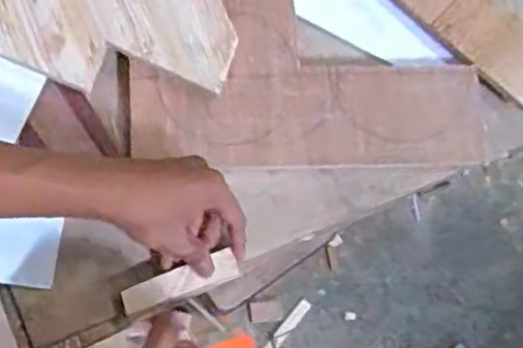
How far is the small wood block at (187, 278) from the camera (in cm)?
58.3
